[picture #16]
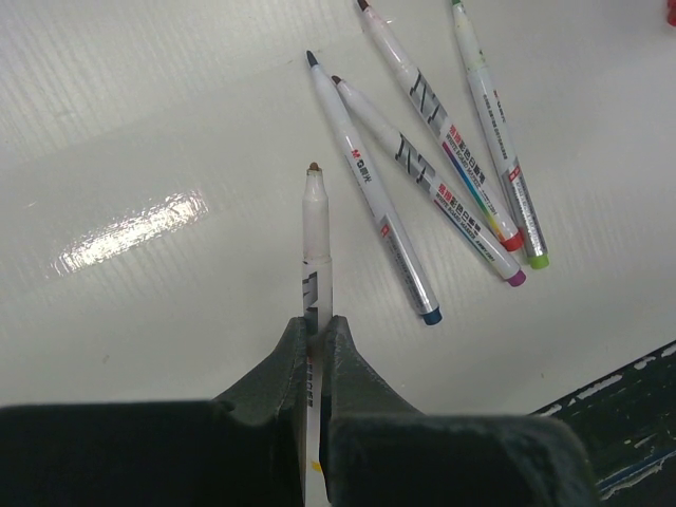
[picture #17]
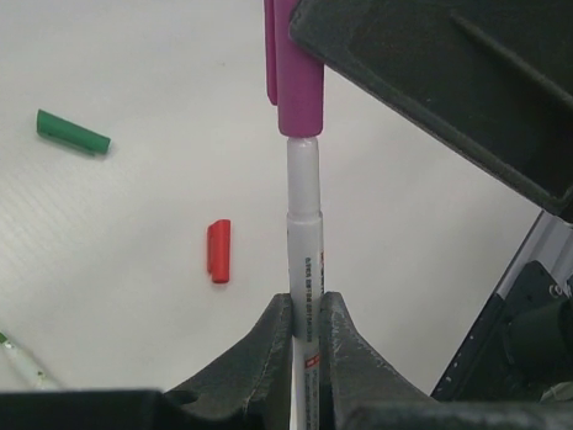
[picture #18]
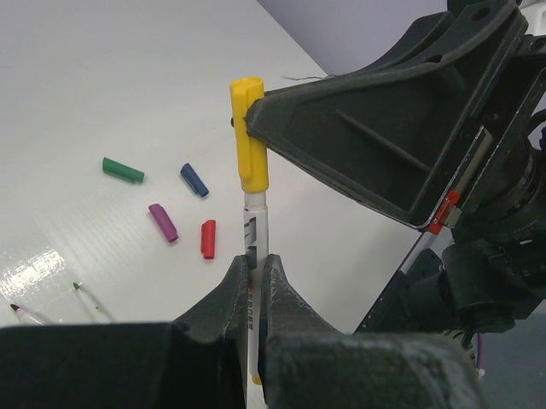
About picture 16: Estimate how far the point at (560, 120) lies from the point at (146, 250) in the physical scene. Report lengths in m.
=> 0.203
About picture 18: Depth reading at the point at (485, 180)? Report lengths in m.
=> 0.141
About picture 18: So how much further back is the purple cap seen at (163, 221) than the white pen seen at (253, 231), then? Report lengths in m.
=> 0.195
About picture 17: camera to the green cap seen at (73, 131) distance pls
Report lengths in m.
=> 0.300
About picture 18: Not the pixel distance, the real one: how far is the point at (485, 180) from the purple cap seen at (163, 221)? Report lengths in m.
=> 0.278
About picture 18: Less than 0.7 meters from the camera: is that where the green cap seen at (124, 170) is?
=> yes
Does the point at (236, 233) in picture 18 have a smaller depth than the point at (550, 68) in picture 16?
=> no
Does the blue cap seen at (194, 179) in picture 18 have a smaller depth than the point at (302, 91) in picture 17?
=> no
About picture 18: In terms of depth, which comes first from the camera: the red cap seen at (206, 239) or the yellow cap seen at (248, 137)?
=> yellow cap
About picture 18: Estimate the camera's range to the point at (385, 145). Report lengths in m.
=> 0.135
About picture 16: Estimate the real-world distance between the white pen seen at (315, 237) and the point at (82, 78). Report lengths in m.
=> 0.120
